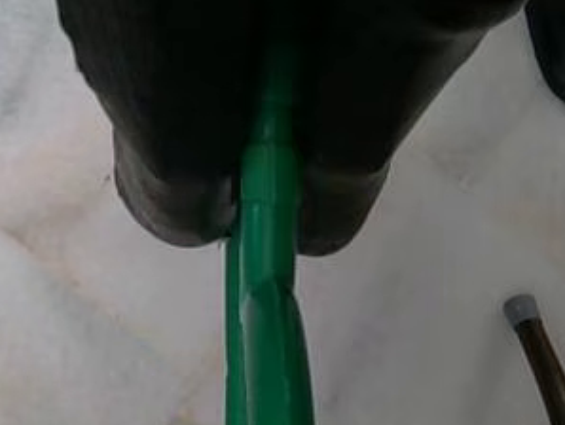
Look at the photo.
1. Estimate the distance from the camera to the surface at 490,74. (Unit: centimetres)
The camera sees the surface at 490,74 at a depth of 62.1 cm.
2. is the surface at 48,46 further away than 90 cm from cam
No.
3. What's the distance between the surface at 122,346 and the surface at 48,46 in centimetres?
distance from the surface at 122,346 to the surface at 48,46 is roughly 24.1 cm
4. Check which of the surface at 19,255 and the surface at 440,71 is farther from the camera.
When the surface at 19,255 and the surface at 440,71 are compared by camera distance, the farther is the surface at 19,255.
